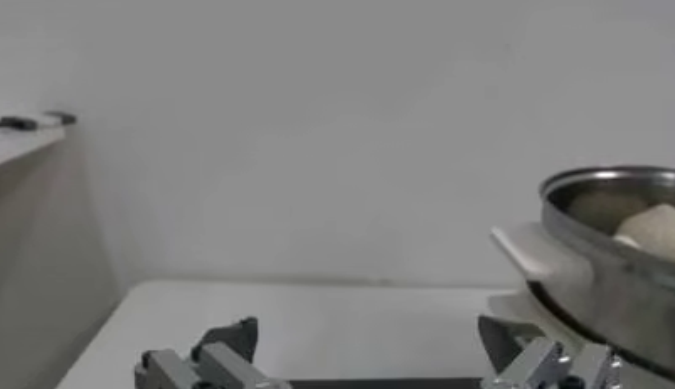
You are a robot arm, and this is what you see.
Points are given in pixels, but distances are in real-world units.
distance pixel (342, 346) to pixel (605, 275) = 0.341 m.
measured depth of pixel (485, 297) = 0.742 m.
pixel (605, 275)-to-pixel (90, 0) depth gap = 0.326 m.
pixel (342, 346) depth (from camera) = 0.620 m.
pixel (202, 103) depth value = 0.705 m.
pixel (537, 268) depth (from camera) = 0.364 m.
